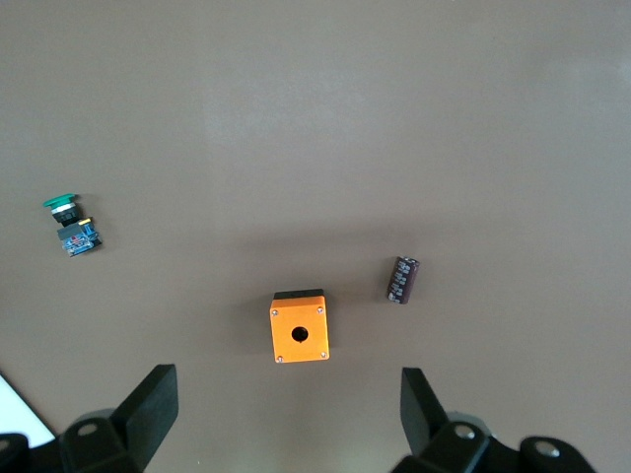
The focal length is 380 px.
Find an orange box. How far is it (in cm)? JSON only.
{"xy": [297, 310], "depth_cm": 49.2}
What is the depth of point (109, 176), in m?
0.512
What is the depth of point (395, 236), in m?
0.538
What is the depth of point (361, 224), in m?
0.534
